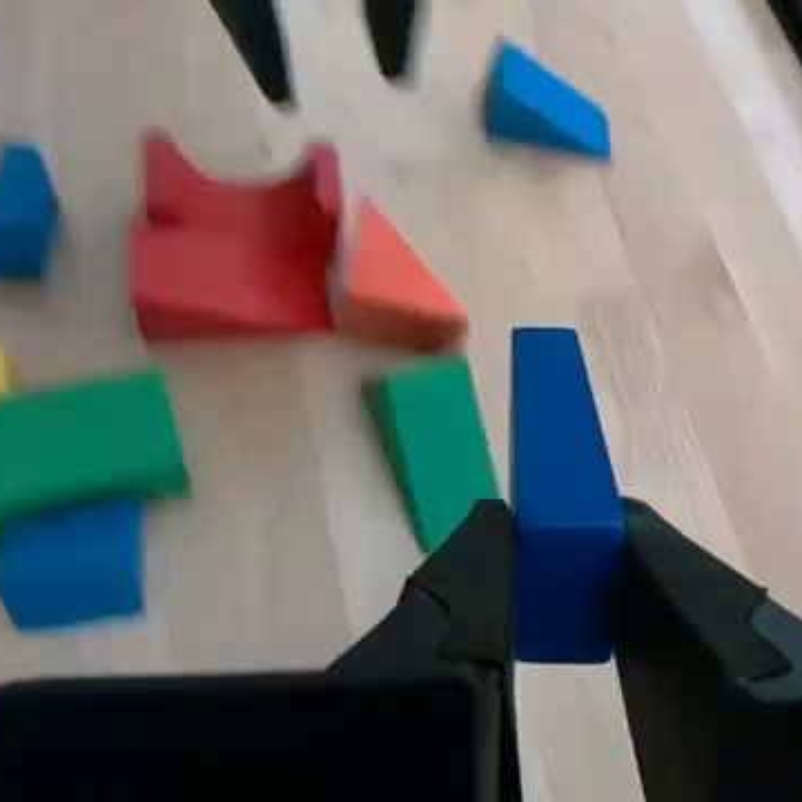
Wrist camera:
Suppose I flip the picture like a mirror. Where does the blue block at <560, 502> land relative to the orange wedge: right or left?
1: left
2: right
1
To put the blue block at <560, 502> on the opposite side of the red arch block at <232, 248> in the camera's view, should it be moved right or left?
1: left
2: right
1
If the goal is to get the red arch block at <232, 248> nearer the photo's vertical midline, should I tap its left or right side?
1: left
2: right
1
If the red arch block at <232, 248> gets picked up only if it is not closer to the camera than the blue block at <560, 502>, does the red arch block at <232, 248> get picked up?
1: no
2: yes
2
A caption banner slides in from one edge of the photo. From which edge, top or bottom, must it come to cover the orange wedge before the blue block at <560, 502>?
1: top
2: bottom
1
